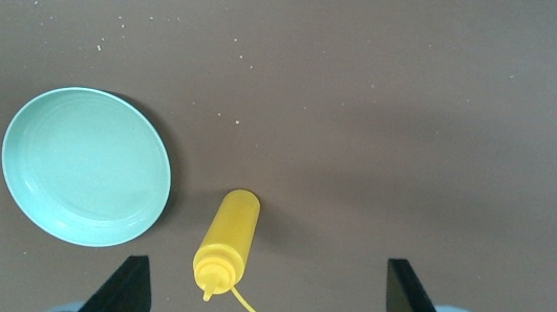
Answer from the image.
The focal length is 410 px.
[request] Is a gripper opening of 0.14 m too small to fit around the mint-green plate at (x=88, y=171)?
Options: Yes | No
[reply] Yes
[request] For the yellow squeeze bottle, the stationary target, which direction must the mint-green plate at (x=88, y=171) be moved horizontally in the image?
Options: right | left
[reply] right
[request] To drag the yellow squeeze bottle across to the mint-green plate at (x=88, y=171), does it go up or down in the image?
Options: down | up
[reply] up
